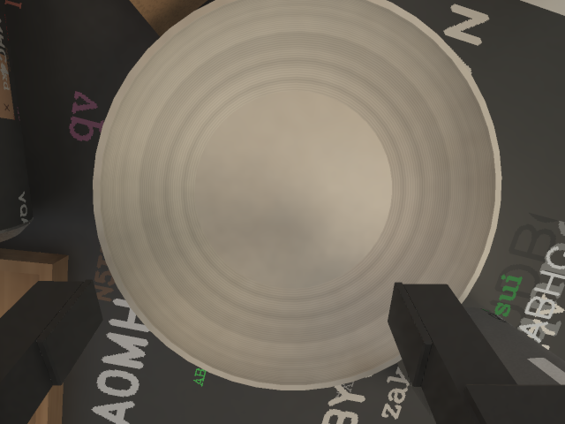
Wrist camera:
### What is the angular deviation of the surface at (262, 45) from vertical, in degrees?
44°

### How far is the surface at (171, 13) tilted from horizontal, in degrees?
90°

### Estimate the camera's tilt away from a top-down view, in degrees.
11°

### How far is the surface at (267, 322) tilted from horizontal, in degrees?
44°

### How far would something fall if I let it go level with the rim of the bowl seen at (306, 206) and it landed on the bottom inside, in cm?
3 centimetres

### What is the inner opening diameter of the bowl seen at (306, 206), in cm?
15 centimetres

